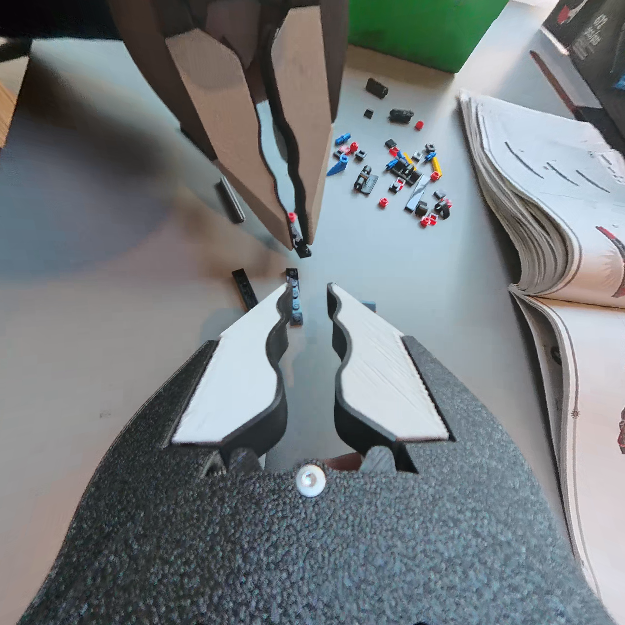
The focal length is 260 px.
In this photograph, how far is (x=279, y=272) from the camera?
0.588ft

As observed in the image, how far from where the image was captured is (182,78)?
0.347 feet

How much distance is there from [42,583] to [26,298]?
0.432 ft

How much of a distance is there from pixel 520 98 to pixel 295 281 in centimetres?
40.1

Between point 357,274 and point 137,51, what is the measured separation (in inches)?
6.00

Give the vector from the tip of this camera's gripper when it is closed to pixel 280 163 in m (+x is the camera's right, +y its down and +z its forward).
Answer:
(-0.026, -0.108, 0.063)

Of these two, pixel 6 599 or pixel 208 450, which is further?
pixel 6 599

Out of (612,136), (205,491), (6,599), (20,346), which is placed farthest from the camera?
(612,136)

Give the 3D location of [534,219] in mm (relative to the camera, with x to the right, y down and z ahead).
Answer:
(169, -71, 199)

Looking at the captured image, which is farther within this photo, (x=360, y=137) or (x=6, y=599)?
(x=360, y=137)

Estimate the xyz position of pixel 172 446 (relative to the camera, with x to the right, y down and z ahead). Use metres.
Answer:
(-0.033, 0.031, 0.061)

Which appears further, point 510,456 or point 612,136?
point 612,136

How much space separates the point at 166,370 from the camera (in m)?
0.144

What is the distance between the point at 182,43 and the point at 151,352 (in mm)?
139

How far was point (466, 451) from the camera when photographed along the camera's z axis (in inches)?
2.39

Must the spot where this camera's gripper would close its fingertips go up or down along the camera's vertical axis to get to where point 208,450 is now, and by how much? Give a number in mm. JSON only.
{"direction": "down", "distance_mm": 46}

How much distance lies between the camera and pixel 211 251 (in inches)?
6.90

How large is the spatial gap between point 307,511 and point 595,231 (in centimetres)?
25.0

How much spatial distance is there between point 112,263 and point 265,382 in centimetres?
14.5

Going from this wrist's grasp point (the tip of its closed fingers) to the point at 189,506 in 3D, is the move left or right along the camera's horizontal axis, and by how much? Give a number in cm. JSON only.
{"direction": "left", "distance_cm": 2.2}

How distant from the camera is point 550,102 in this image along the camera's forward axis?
1.125ft

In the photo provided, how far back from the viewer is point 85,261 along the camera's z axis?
0.157 metres

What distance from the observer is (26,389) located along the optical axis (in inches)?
5.08

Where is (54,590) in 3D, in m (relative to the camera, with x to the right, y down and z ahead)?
(-0.041, 0.044, 0.041)

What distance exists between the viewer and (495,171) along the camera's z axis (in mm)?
238

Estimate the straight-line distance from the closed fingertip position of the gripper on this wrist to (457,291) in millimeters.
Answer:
124

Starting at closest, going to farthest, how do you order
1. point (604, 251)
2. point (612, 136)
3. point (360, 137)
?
point (604, 251), point (360, 137), point (612, 136)
